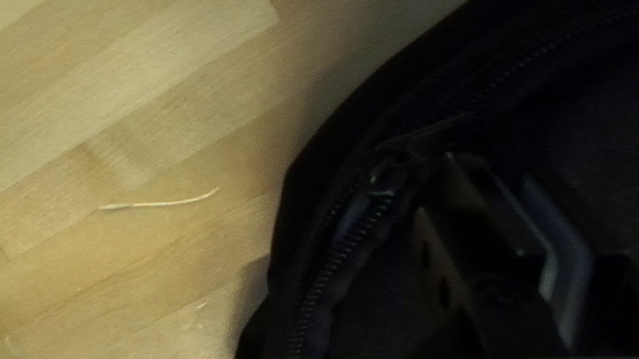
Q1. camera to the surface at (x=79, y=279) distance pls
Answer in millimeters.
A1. Approx. 317 mm.

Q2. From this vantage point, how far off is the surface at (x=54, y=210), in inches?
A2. Approx. 12.1 in.

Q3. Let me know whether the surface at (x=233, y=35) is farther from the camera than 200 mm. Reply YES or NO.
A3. YES.

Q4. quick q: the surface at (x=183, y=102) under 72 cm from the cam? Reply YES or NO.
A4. YES.

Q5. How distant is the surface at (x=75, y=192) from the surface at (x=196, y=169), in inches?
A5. Approx. 2.1 in.

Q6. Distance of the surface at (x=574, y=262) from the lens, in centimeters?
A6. Approx. 13.1 cm.

